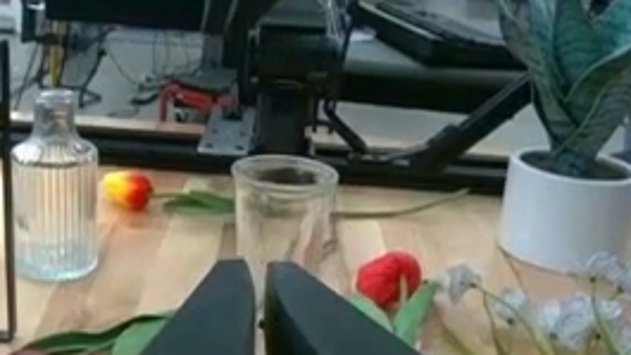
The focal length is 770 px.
### Need the closer of point <39, 239> and point <303, 153> to the camera.
point <39, 239>

### Looking at this photo, what's the depth of point <136, 125>?
I'd say 82.2 cm.

### Depth estimate for point <475, 265>, please.
Point <475, 265> sits about 61.2 cm away.

### If I'm looking through this camera, how far away is point <351, 213>?
About 68.4 cm.

### How far is point <365, 48> from me, looking through this camera?
Approximately 81.4 cm.

### Estimate depth: point <460, 36>.
Around 78.3 cm.

### Give the 3D distance separating point <351, 213> and point <475, 265>.
roughly 12.0 cm

